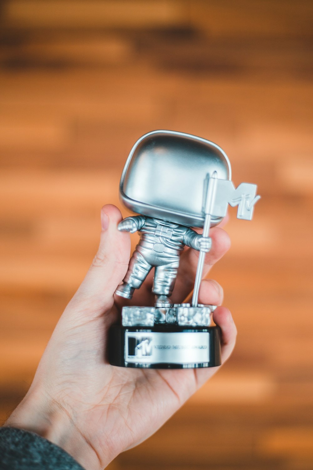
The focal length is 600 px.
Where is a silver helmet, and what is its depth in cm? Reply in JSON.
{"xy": [171, 176], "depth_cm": 32.2}
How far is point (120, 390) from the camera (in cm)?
35.0
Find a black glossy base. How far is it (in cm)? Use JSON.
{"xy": [164, 347], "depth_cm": 31.2}
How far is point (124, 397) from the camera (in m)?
0.349
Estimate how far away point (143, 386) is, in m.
0.357
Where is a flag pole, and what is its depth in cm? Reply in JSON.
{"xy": [205, 233], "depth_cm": 32.6}
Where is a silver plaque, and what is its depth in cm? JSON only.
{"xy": [167, 347], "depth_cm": 31.2}
